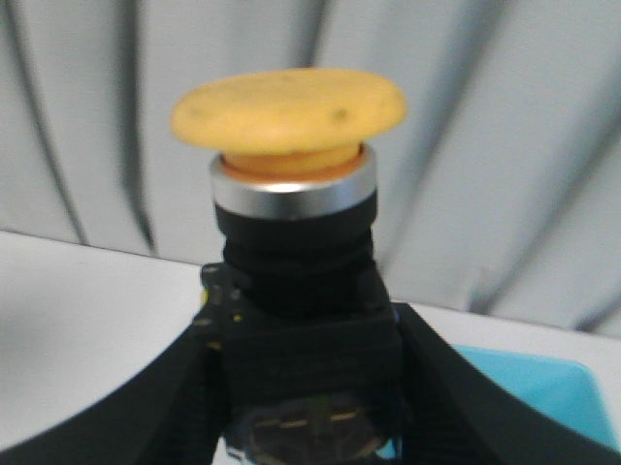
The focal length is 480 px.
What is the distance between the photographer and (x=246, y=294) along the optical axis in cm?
9.3

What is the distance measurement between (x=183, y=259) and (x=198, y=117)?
460 mm

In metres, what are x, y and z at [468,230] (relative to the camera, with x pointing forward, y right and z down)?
(0.421, 0.142, 0.008)

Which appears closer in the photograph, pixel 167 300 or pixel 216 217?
pixel 216 217

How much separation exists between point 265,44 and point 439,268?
10.57 inches

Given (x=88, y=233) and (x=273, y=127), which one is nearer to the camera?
(x=273, y=127)

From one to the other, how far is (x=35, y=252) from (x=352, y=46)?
16.07 inches

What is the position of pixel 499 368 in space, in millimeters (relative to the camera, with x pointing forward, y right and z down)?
(363, 145, 111)

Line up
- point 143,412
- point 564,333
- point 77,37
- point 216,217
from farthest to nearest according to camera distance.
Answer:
point 564,333 > point 77,37 > point 216,217 > point 143,412

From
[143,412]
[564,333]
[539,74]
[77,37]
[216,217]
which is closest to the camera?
[143,412]

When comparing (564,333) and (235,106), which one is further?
(564,333)

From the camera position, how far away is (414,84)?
353mm

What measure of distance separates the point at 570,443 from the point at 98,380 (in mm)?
431

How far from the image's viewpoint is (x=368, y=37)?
1.011 ft

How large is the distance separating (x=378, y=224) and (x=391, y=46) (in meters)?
0.185

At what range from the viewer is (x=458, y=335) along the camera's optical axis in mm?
505

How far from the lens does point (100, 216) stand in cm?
48.4

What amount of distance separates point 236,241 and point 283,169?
0.017 meters

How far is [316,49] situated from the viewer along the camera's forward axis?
0.350 meters

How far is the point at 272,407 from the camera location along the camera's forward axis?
0.297ft

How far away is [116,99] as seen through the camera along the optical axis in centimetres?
38.5

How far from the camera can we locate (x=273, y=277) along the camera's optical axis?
0.286ft

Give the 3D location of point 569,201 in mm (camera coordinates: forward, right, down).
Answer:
(411, 223, -17)
